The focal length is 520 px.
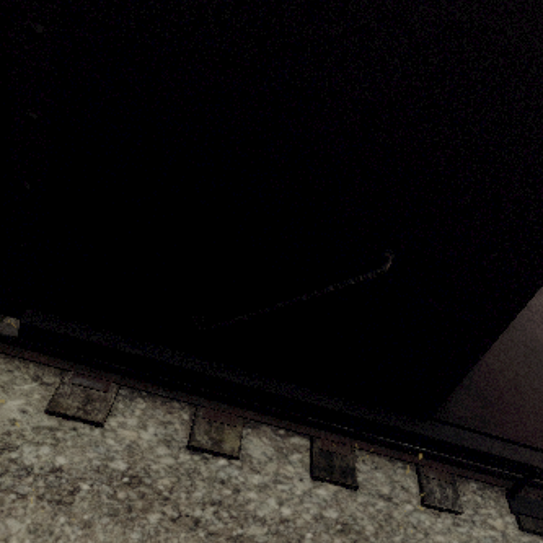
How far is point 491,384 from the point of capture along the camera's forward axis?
12.5 ft

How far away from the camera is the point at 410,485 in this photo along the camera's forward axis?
4.38 m

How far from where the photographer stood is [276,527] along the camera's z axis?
374cm

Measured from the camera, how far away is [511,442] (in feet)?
11.0

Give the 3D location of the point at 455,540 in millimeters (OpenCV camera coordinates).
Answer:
(1574, 2282, 4081)

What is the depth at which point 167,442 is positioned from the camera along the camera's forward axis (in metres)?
3.94

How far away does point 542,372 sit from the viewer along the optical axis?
4.20 m

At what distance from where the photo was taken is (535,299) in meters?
5.36

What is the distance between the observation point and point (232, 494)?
3790 millimetres

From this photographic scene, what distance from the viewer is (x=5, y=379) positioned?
3952mm
